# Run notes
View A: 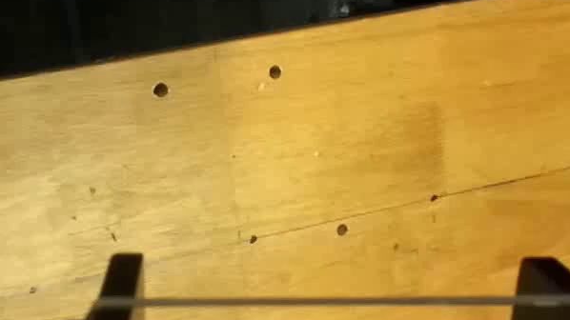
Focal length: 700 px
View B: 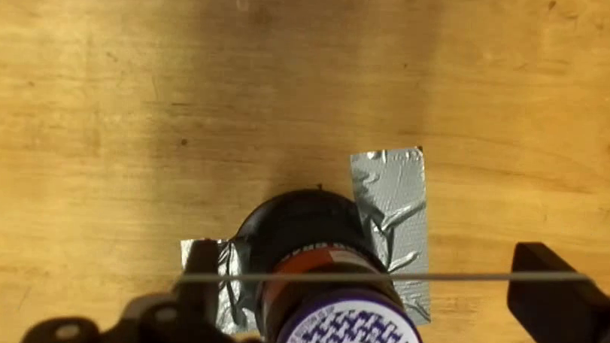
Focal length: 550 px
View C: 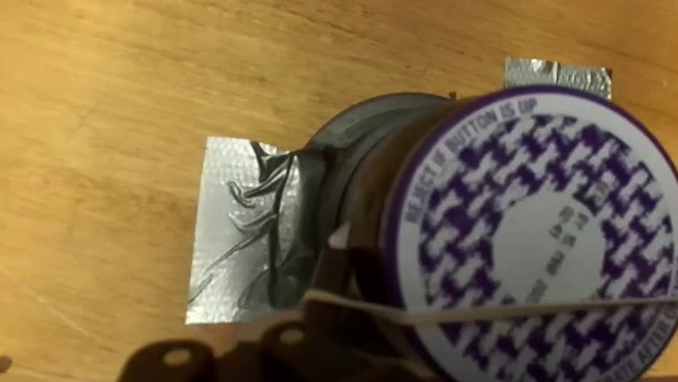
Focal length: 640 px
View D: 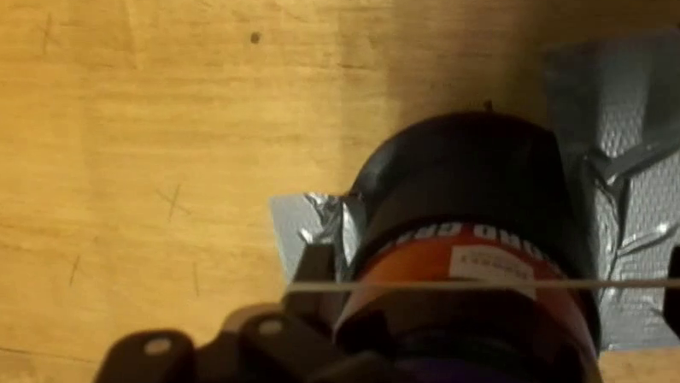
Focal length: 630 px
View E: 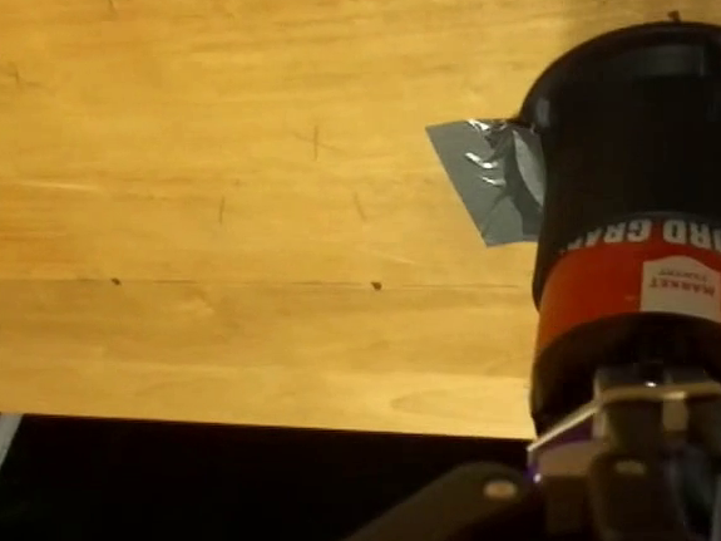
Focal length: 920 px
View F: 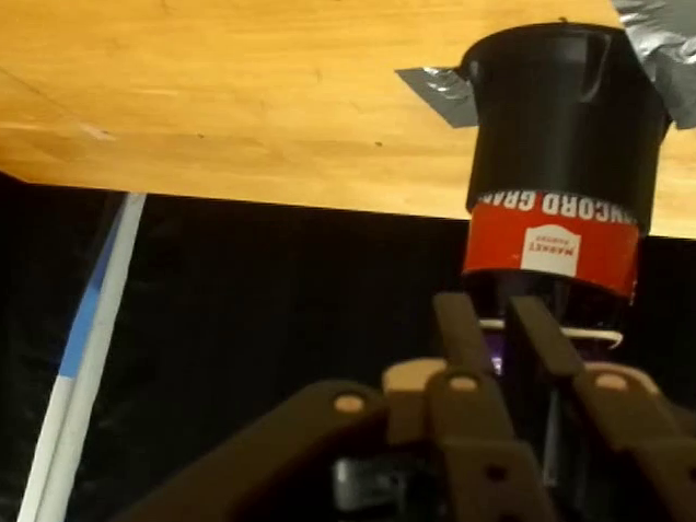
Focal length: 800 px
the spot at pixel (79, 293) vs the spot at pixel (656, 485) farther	The spot at pixel (79, 293).
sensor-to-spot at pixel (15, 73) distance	52.0 cm.
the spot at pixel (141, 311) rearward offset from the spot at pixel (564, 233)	57.3 cm.
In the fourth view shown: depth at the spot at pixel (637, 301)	23.8 cm.
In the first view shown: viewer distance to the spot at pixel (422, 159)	54.2 cm.
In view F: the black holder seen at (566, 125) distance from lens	32.8 cm.
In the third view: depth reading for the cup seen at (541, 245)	11.9 cm.
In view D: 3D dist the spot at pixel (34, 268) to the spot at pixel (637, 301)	27.2 cm.
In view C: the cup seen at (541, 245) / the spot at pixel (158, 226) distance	16.7 cm.
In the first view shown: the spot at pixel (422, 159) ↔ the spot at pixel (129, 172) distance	22.1 cm.
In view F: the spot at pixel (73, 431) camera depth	87.4 cm.
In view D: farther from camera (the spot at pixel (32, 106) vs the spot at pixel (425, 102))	The spot at pixel (32, 106).
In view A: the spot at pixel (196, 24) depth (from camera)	134.7 cm.
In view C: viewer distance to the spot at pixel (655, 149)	12.3 cm.
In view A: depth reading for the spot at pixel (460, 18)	52.4 cm.
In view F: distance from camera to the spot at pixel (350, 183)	60.1 cm.
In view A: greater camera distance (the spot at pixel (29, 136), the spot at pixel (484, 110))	The spot at pixel (484, 110).
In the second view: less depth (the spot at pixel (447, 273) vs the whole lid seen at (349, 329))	The whole lid seen at (349, 329).
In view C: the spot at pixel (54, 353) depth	24.5 cm.
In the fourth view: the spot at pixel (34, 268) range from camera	31.3 cm.
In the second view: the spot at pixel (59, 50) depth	32.6 cm.
